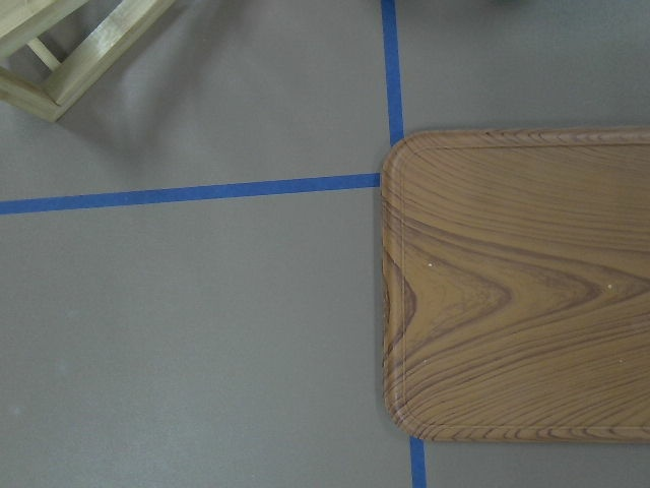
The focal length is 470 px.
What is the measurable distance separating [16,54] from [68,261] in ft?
0.535

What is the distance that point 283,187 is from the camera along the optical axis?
0.346 m

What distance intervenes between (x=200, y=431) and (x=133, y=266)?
13.2 centimetres

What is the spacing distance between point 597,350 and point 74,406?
380 mm

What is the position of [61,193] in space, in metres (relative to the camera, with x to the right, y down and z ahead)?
(-0.200, -0.040, 0.357)

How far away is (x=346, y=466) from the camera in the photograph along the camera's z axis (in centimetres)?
34.3

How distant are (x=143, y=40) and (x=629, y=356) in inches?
16.18

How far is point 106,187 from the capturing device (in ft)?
1.164

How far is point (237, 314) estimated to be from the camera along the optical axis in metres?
0.349

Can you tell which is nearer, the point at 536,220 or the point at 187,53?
the point at 536,220

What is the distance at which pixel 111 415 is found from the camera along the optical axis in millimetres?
355

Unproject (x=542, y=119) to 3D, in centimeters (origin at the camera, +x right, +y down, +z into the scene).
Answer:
(15.3, -9.0, 33.2)

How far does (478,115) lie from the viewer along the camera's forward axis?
13.19 inches

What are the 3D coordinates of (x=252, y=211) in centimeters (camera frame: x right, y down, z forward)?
(-5.4, -2.6, 34.8)

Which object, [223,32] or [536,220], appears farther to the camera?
[223,32]

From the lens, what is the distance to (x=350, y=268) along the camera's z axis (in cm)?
34.3

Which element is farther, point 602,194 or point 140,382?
point 140,382

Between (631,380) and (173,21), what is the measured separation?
411 mm

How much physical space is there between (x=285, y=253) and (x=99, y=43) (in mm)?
202

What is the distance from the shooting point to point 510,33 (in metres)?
0.333

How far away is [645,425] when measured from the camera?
31.7 cm
